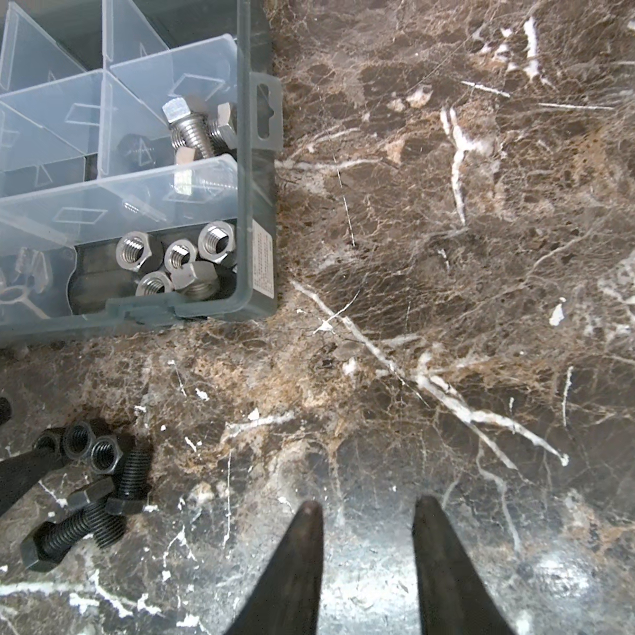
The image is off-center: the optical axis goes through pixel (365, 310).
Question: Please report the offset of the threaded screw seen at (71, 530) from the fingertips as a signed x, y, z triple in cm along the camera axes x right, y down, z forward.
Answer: (-16.6, 6.3, 10.5)

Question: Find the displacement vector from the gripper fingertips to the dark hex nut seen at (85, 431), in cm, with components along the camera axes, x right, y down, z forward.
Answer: (-17.1, 1.6, 12.2)

